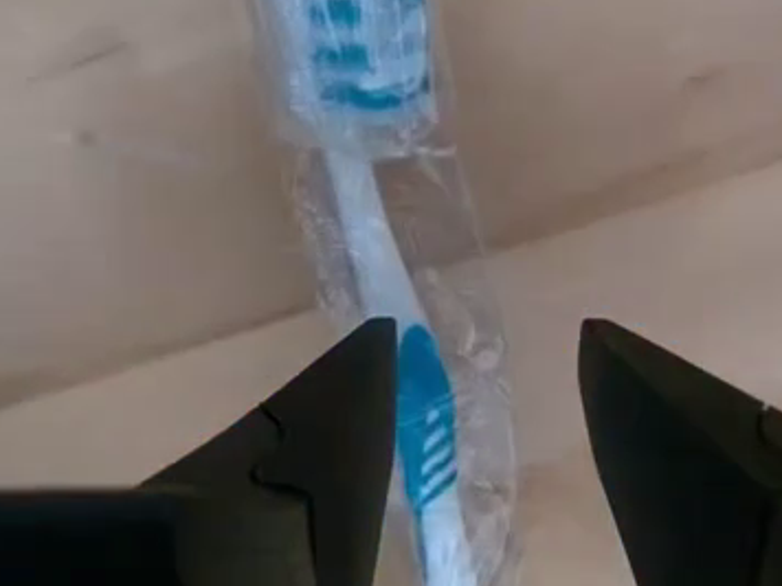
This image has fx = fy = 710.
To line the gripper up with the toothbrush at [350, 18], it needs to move 0.021 metres left.
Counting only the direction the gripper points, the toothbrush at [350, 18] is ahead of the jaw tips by 0.012 metres.
